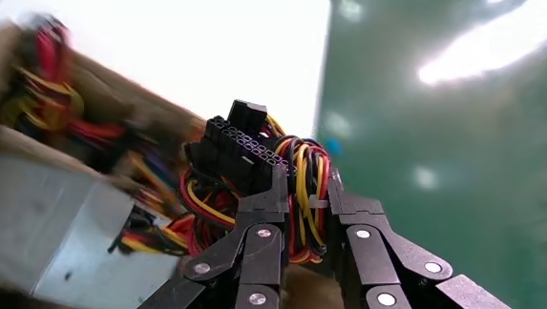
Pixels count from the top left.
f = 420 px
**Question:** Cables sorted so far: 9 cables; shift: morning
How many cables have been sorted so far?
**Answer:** 9 cables

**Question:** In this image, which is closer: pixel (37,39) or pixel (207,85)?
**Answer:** pixel (37,39)

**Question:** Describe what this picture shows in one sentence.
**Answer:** A black gripper holds a bundle of red, yellow and black wires with black connectors, with more wires in an open brown box on the left and a shiny green surface on the right.

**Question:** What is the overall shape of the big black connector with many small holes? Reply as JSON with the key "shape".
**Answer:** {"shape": "rectangular"}

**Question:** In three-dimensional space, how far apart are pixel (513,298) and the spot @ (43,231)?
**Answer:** 96.1 inches

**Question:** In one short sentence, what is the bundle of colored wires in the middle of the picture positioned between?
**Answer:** The bundle of wires is between the two black jaws of the gripper.

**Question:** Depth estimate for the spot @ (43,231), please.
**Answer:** 11.6 inches

